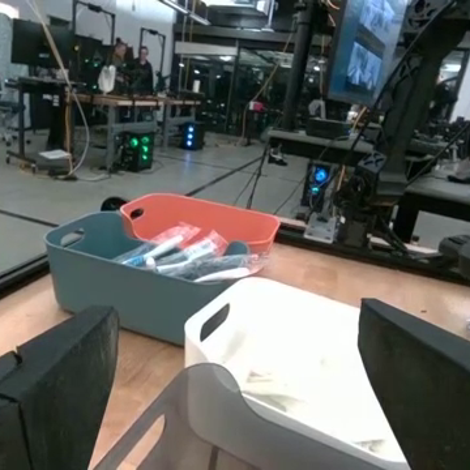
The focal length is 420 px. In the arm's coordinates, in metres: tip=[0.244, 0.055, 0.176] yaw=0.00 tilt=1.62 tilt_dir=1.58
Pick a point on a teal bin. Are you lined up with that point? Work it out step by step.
Teal bin: pixel (156, 299)
Spot straight below the gripper: below the picture
Offset right in the picture ~ -0.037 m
Offset up in the picture ~ 0.258 m
Picture right, in the arm's axes = (cos(yaw), sin(yaw)) = (cos(0.00), sin(0.00)) = (1.000, 0.000)
Picture up, in the arm's axes = (-sin(yaw), cos(yaw)) = (0.000, 1.000)
Move = offset right * picture right + offset up * picture up = -0.037 * (1.000, 0.000) + 0.258 * (0.000, 1.000) = (-0.037, 0.258) m
Goal = tip + move = (0.244, 0.055) + (-0.037, 0.258) = (0.207, 0.313) m
Distance to move = sqrt((-0.037)**2 + 0.258**2) = 0.261 m
Lined up (within 0.02 m)? 0.261 >= 0.02, so no
